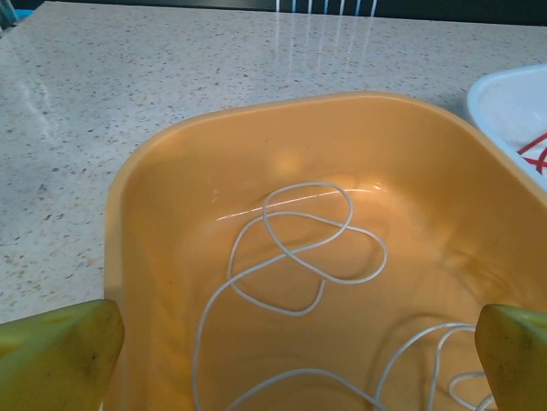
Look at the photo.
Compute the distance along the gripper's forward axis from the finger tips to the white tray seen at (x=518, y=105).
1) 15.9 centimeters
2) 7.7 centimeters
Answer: 1
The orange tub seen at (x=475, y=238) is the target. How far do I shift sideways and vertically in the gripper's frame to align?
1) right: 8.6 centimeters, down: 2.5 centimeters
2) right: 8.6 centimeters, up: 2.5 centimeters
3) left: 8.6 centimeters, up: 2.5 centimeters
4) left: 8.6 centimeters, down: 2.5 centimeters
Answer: 1
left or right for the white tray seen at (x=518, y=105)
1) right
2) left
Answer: 1
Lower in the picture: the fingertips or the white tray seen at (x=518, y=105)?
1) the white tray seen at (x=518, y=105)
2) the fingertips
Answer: 2
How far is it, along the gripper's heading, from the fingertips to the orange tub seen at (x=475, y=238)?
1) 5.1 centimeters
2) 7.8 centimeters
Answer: 2
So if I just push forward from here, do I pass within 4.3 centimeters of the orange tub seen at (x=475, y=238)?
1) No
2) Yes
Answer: 1
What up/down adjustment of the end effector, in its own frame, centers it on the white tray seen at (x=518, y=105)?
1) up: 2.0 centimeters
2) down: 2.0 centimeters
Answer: 1
